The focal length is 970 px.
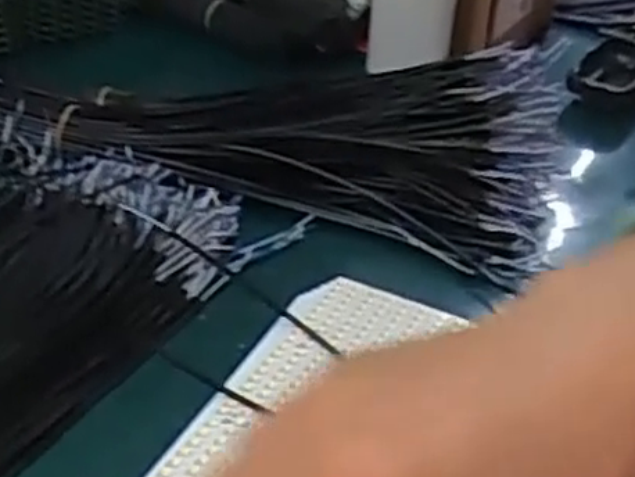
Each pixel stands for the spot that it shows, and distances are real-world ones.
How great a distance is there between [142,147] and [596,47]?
426mm

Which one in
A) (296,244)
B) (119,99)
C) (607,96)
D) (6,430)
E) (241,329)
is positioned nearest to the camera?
(6,430)

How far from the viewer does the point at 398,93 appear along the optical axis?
624mm

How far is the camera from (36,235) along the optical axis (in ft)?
1.581

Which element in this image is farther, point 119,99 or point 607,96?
point 607,96

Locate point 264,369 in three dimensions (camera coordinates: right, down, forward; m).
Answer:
(-0.024, 0.058, 0.432)

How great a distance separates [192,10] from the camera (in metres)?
0.871

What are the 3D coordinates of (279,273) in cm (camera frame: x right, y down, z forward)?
(-2.2, 2.0, 55.8)

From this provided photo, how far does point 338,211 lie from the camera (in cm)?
60.1

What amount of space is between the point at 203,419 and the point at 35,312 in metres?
0.110

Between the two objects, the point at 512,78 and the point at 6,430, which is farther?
the point at 512,78

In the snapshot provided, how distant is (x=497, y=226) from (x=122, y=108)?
25.4 cm

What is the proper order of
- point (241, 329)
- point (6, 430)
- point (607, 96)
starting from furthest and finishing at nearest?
point (607, 96)
point (241, 329)
point (6, 430)

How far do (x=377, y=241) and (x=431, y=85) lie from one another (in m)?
0.112

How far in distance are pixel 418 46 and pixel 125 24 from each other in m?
0.292

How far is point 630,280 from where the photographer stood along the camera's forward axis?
25.8 centimetres

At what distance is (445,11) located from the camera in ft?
3.000

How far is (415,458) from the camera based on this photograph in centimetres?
20.8

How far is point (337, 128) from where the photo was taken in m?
0.614

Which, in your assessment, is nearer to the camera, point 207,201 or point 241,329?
point 241,329

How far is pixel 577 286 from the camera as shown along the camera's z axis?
260 millimetres

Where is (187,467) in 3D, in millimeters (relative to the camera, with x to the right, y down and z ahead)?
(-50, 89, 376)

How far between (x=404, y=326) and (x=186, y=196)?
185 mm
